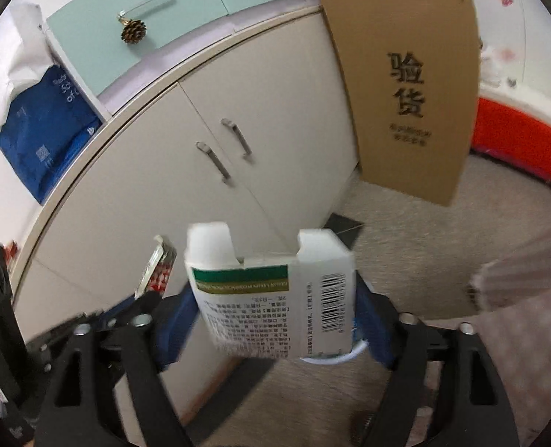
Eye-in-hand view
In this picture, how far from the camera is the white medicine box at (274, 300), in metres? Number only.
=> 0.092
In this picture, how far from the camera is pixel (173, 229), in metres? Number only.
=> 0.395
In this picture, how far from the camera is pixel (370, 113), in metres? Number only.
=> 0.668
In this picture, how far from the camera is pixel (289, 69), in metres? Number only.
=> 0.465
